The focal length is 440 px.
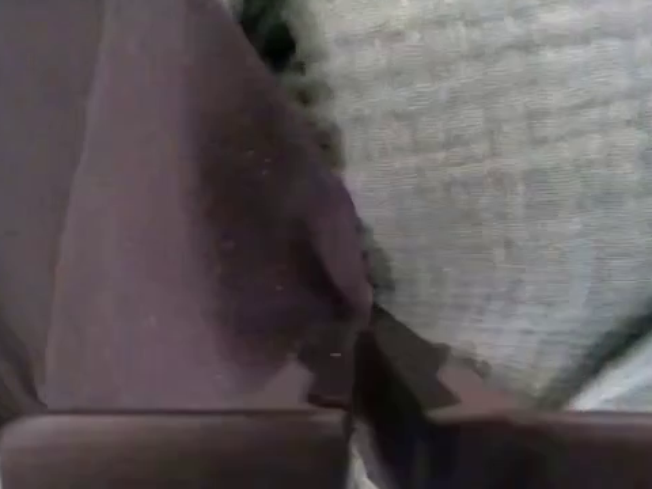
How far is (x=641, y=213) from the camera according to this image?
0.080 m

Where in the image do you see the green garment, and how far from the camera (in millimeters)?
(524, 177), 78 millimeters

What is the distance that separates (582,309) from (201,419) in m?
0.087

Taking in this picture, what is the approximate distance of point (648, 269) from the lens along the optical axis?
8.5 centimetres

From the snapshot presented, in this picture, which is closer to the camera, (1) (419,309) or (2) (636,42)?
(2) (636,42)

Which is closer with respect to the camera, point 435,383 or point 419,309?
point 435,383

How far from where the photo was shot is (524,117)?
7.5 centimetres

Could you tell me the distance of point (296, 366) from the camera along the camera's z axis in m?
0.070

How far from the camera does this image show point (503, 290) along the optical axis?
3.69 inches

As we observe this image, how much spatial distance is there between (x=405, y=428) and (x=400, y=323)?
0.088 ft

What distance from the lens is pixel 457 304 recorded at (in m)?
0.098

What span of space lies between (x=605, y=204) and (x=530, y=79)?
2.6cm

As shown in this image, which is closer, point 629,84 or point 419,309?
point 629,84

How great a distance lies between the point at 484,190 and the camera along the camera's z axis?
3.13 inches

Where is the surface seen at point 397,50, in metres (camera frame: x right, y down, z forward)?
(0.012, -0.032, 0.072)

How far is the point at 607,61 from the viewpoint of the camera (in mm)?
72

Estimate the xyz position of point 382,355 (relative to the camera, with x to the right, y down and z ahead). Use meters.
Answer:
(0.010, 0.019, 0.077)
